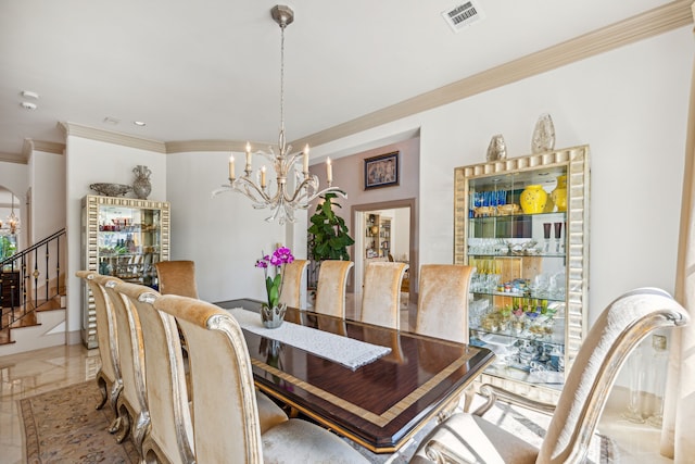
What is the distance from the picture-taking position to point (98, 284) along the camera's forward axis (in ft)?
6.45

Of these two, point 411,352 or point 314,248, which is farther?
point 314,248

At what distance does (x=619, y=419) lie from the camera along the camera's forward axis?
2.17 metres

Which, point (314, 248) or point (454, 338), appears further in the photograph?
point (314, 248)

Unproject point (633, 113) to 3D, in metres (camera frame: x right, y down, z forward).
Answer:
(2.00, -0.83, 2.21)

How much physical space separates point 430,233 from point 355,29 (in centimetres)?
194

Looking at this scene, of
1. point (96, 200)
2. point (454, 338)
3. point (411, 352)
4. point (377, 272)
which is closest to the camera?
point (411, 352)

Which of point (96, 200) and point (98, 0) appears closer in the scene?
point (98, 0)

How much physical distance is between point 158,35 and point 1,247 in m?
12.4

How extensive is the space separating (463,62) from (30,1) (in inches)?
120

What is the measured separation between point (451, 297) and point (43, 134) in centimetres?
573

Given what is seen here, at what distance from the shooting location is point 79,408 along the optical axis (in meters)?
2.47

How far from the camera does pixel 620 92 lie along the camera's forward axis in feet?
7.39

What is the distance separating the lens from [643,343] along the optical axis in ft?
7.04

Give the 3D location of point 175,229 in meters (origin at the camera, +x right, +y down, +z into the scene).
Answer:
(-2.66, -0.03, 4.87)

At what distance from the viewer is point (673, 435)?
1845 millimetres

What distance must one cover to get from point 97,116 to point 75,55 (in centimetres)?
147

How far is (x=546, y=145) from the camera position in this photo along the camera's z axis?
239cm

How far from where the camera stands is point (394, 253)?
916cm

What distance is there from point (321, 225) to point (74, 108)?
10.4ft

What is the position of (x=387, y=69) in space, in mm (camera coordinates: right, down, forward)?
(349, -1435, 2779)

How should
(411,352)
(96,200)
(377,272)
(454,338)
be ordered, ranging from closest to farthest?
1. (411,352)
2. (454,338)
3. (377,272)
4. (96,200)

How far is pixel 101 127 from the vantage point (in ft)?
13.6
